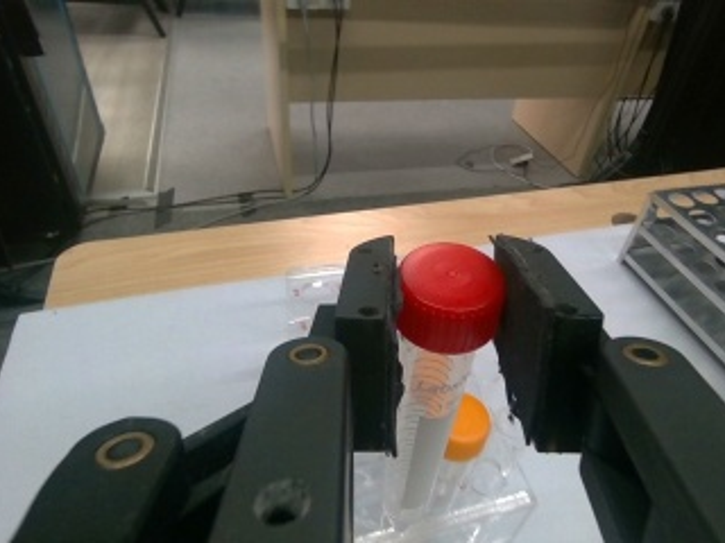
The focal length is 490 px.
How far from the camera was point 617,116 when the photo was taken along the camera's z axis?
1.727m

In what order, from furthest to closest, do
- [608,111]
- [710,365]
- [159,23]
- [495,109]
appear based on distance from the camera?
[159,23] > [495,109] > [608,111] > [710,365]

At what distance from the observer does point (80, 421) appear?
0.288 m

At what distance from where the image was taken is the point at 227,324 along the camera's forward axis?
13.69 inches

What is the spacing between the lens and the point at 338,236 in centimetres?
46.3

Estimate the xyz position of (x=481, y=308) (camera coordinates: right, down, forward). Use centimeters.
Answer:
(2.3, 0.7, 9.4)

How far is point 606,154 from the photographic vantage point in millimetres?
1813

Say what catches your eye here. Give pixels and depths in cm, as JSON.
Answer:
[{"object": "red-capped tube", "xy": [447, 311], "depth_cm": 9.3}]

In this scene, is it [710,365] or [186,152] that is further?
[186,152]

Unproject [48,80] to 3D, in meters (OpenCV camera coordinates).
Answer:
(-0.785, -0.481, 1.278)

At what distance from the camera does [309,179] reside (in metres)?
1.776

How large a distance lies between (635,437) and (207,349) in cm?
30.5

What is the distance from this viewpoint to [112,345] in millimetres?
330

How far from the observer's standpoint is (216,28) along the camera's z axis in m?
3.143

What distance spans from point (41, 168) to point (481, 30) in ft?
4.122

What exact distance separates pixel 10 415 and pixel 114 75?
2580 mm

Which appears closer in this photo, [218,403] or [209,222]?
[218,403]

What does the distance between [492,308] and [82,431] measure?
0.274 metres
